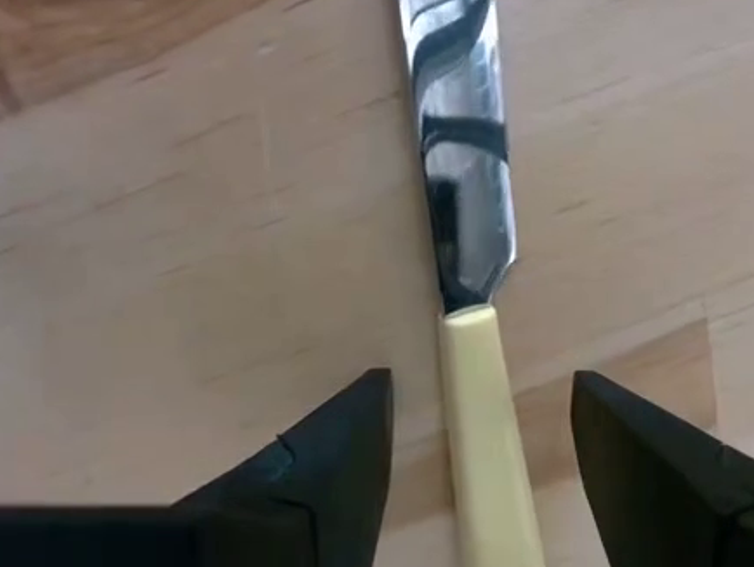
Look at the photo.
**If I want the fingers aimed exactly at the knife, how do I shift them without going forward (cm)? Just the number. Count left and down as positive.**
(+0.9, -6.7)

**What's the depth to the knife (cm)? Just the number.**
8.3

